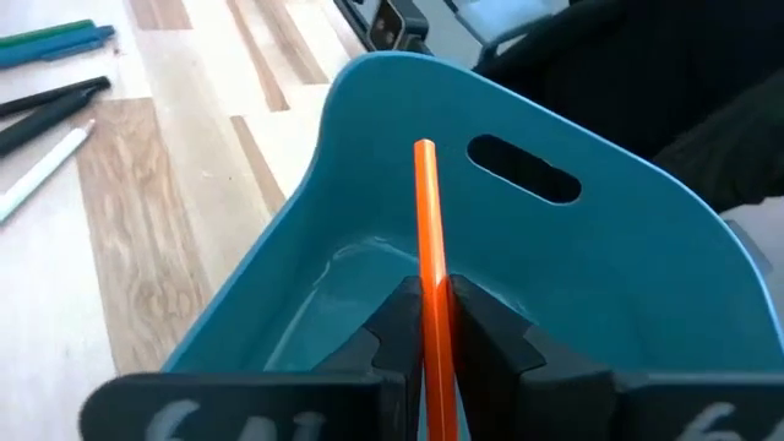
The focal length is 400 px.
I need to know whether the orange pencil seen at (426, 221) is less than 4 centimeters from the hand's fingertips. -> Yes.
